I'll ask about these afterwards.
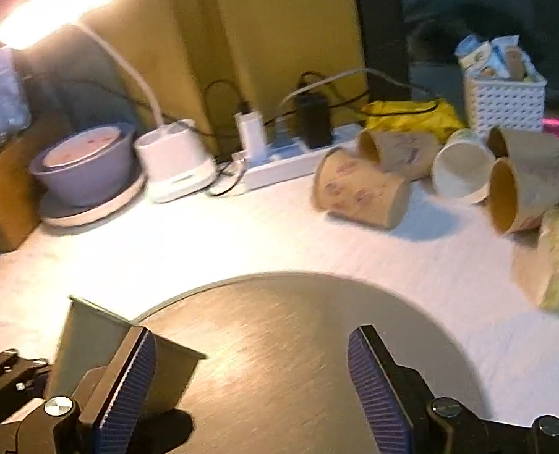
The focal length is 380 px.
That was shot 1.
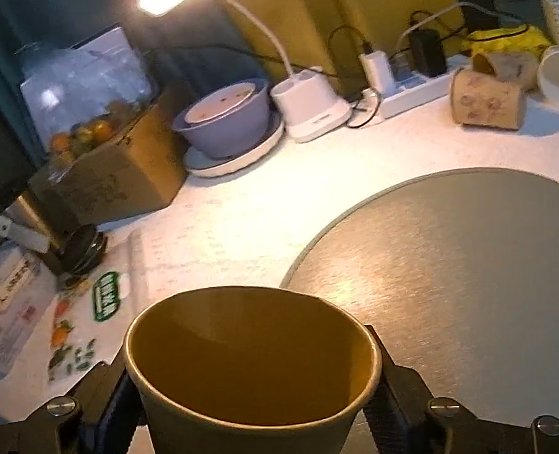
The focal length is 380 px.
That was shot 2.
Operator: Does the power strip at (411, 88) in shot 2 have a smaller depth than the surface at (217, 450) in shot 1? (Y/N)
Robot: N
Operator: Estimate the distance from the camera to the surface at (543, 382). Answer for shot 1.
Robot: ~8 inches
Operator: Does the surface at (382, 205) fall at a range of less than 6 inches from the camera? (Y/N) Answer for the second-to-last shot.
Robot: N
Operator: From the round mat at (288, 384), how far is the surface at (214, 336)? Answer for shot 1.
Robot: ~3 inches
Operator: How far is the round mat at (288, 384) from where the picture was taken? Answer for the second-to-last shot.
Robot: ~10 inches
